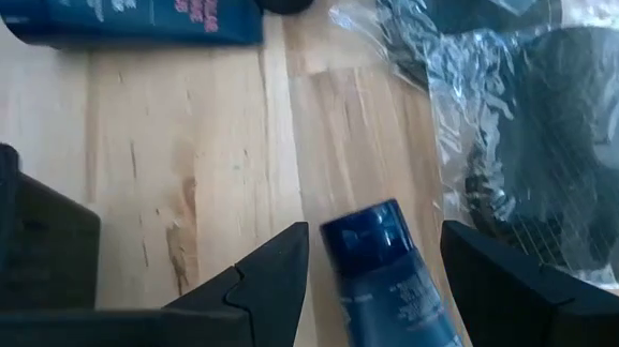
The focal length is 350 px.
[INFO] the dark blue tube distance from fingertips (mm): 13
